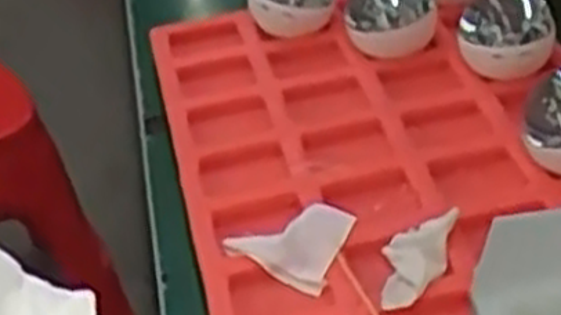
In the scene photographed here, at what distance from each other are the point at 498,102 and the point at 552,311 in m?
0.323

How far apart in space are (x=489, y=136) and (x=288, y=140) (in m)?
0.153

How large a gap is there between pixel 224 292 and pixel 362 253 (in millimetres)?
94

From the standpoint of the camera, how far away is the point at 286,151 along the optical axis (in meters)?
0.828

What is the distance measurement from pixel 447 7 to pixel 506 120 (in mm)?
162

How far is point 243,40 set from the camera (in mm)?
974

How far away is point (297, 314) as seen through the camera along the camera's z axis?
699 mm

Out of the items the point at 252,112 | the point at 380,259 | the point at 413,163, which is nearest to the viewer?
the point at 380,259

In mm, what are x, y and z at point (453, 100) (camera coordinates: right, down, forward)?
(141, -47, 881)

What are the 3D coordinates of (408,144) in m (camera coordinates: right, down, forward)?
(0.096, -0.010, 0.815)

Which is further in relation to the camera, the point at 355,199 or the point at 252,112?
the point at 252,112

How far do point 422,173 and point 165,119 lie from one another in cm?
23.1

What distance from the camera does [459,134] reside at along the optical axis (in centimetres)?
82.6

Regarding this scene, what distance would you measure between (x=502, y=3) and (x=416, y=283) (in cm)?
27.6

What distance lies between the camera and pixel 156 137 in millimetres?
904

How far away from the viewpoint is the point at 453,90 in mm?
887

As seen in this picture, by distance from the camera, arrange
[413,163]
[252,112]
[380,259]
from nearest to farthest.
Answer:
[380,259] < [413,163] < [252,112]

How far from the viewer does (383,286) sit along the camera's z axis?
694mm

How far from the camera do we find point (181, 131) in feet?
2.902

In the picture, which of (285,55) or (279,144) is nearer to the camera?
(279,144)

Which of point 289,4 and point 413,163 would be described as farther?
point 289,4

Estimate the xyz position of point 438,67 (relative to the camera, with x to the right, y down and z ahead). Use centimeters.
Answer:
(13.4, -7.7, 91.8)

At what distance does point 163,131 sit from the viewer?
35.43 inches
